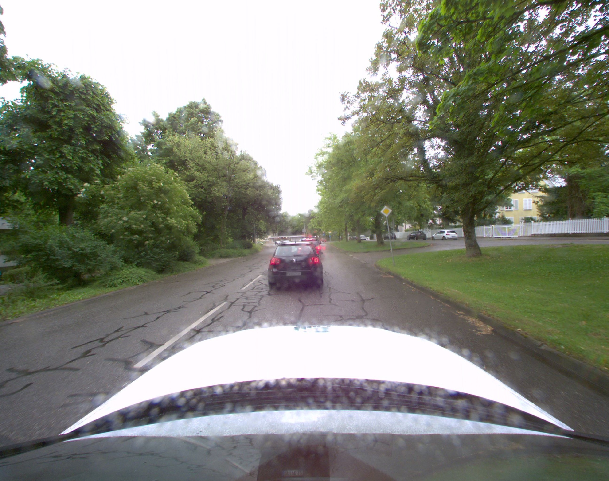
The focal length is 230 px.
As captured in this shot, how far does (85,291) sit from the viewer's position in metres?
8.01

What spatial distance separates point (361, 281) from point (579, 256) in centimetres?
867

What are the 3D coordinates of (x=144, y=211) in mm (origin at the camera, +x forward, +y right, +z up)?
(11105, -8014, 1346)

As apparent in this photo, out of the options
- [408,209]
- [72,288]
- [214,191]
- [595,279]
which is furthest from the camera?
[408,209]

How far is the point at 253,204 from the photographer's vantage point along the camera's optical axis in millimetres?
32564

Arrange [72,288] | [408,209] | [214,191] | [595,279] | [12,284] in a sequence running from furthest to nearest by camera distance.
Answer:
1. [408,209]
2. [214,191]
3. [72,288]
4. [12,284]
5. [595,279]

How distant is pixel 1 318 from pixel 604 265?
16277 millimetres

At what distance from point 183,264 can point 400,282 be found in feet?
38.6

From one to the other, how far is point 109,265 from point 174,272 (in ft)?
11.5

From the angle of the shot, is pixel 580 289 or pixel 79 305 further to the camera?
pixel 79 305

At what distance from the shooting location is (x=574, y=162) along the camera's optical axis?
11.4 metres

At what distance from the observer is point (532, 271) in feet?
23.8

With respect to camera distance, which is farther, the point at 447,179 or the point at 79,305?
the point at 447,179

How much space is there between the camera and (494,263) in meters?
9.19

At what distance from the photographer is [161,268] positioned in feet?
37.5

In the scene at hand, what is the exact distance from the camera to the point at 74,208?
1267 cm

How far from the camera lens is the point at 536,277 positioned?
6.58m

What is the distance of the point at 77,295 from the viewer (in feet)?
24.4

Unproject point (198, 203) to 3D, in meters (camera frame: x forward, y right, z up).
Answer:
(22.85, -11.03, 3.56)

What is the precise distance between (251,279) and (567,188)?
104 feet

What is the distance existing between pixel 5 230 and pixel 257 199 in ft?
68.8

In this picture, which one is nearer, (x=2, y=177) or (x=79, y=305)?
(x=79, y=305)

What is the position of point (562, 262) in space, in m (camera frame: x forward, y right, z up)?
(7.94, 8.83, -0.80)
